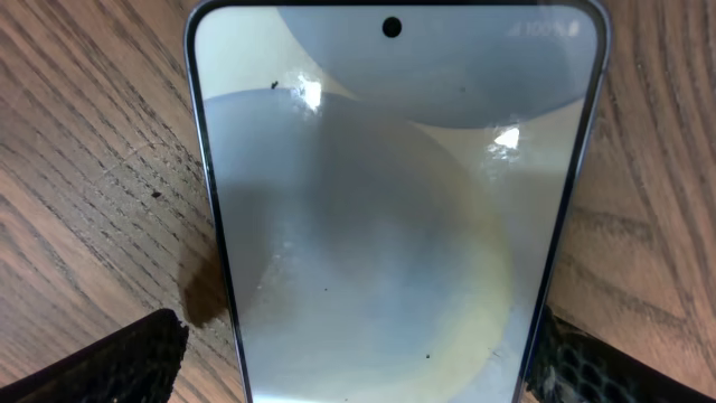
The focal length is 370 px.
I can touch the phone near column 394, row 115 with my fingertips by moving 8 mm right, 57 mm up and 2 mm back.
